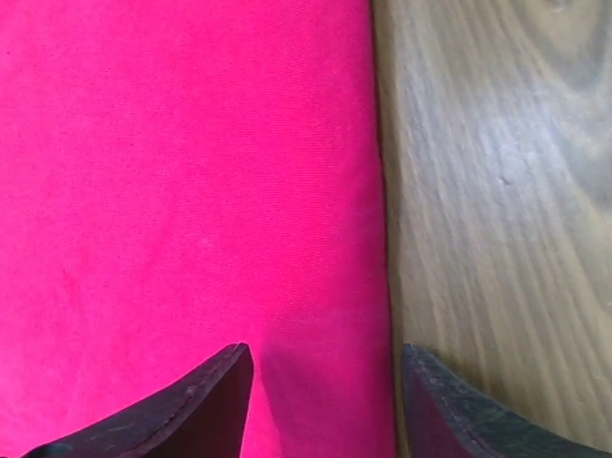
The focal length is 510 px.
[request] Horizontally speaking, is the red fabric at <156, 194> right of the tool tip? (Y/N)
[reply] N.
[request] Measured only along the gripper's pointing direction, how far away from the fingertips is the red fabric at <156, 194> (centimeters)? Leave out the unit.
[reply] 6.2
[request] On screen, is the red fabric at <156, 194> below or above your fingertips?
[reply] Above.
